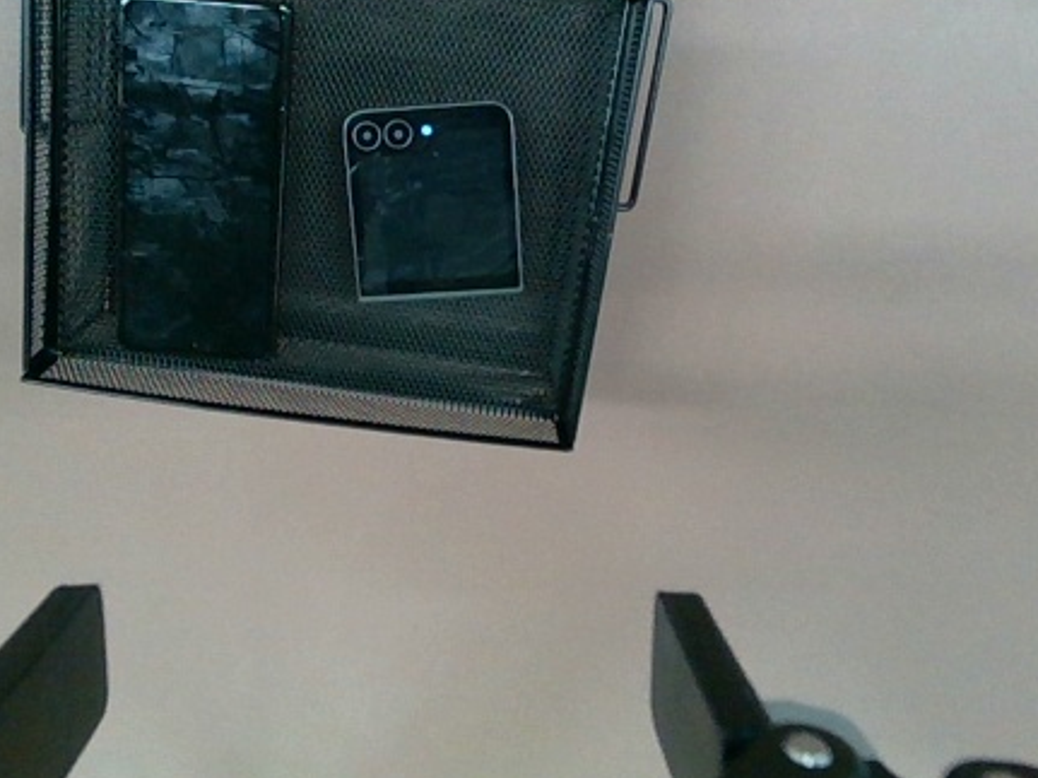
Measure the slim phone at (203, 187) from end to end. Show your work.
Actual size ~ 15.4 cm
Edges: (202, 355), (206, 1)
Size in pixels = sqrt((206 - 202)**2 + (355 - 1)**2) = 354 px
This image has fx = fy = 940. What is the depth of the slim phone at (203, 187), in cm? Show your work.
Distance = focal length * actual size / size in pixels = 940 * 15.4 / 354 = 40.9 cm
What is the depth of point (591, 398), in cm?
56.3
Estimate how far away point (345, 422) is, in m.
0.408
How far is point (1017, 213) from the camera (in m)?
0.530
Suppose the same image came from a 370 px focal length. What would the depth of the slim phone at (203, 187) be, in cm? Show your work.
Distance = focal length * actual size / size in pixels = 370 * 15.4 / 354 = 16.1 cm
